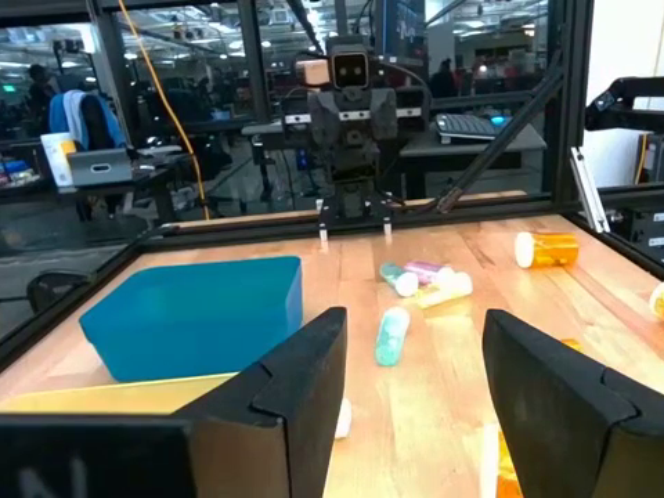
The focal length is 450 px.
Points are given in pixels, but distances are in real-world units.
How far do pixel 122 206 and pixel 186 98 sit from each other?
37.93 inches

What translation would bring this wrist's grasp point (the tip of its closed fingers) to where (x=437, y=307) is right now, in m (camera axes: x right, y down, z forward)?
(0.101, 0.048, 0.397)

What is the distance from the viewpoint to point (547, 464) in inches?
2.85

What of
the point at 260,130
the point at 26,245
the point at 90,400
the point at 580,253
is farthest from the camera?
the point at 26,245

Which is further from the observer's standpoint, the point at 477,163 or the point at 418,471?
the point at 477,163

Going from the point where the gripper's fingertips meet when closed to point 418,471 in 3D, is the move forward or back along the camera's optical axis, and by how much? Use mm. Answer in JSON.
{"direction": "forward", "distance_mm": 185}

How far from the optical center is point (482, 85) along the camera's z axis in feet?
12.337

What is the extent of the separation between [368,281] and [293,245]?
21.3 cm

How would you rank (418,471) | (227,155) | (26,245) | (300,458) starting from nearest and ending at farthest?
(300,458) < (418,471) < (227,155) < (26,245)

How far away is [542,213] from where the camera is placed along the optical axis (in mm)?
780

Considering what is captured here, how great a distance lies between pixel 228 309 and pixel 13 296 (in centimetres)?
338.9

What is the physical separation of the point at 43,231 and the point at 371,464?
444.4cm

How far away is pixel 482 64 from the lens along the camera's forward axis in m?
3.725

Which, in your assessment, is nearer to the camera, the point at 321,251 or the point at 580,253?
the point at 580,253

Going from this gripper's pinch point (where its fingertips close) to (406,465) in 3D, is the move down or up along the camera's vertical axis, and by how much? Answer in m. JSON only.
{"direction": "down", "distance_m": 0.128}

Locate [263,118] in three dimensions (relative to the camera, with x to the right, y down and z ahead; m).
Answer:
(-0.211, -0.410, 1.436)

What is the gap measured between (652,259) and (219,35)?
3630mm

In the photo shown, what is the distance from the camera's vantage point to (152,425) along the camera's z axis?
3.5 centimetres

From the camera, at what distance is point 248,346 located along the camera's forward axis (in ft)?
1.358

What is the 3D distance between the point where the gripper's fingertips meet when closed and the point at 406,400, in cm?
27.7

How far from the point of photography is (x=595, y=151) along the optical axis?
2.814 ft

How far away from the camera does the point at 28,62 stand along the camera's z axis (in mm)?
3522

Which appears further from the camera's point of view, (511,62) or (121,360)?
(511,62)

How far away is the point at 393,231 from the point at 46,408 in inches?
22.42

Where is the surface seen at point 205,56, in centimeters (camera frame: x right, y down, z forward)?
(-96.4, -148.5, 355.3)

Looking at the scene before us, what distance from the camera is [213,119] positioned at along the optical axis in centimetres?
364.8

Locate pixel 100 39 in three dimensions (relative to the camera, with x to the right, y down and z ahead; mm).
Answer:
(-1605, -1462, 3283)
